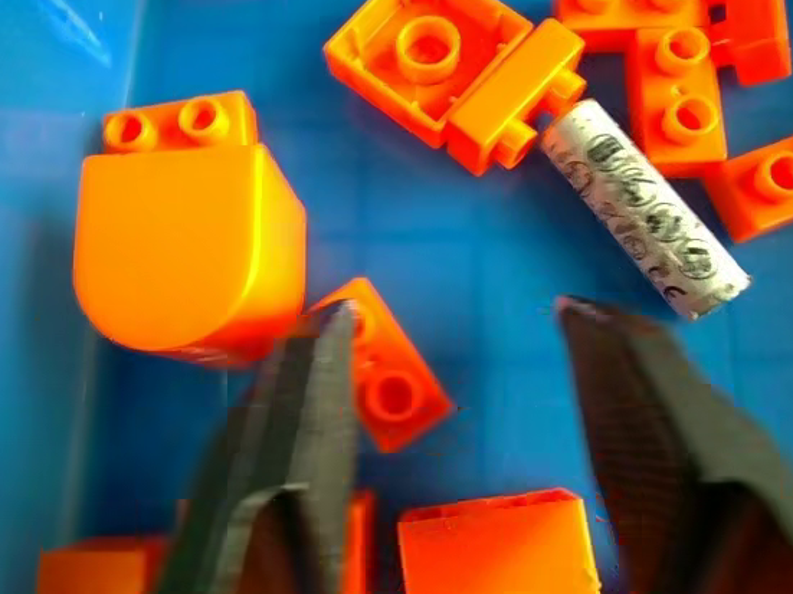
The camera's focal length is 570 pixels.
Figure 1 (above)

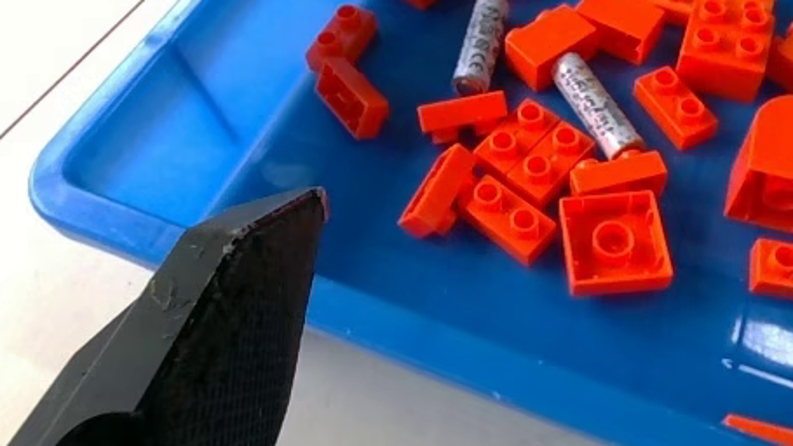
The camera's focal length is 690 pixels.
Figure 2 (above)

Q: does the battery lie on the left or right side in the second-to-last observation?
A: right
